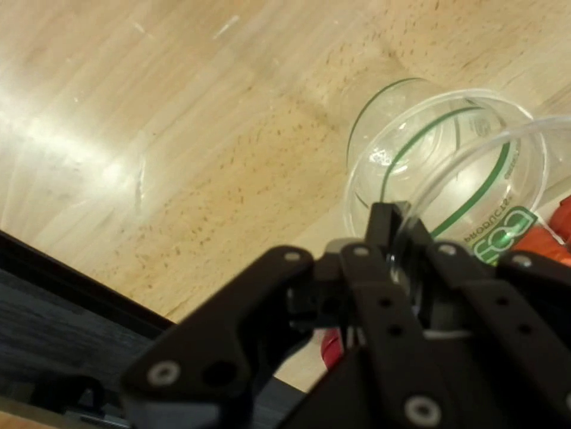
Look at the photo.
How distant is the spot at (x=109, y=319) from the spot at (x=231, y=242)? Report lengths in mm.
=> About 1333 mm.
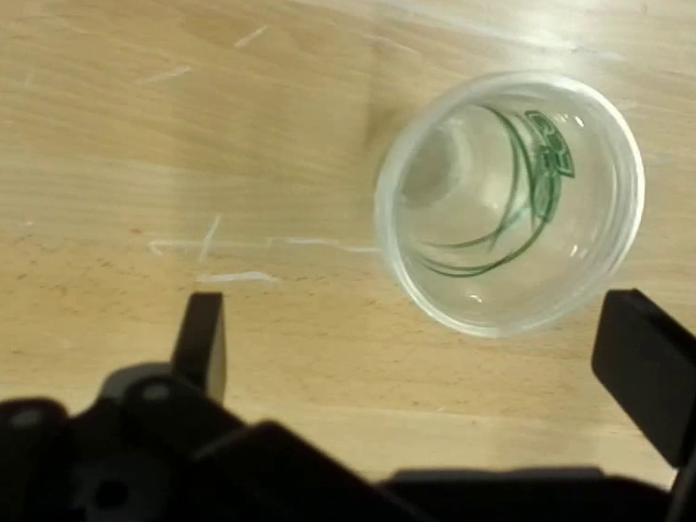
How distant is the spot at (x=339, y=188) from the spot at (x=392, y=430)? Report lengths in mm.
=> About 146 mm.
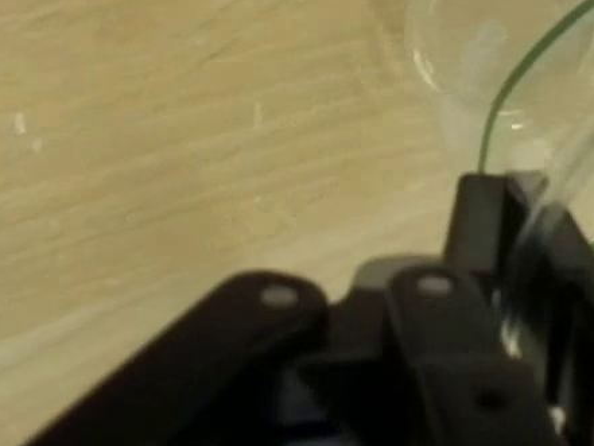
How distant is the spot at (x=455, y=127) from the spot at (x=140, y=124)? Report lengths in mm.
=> About 78 mm.
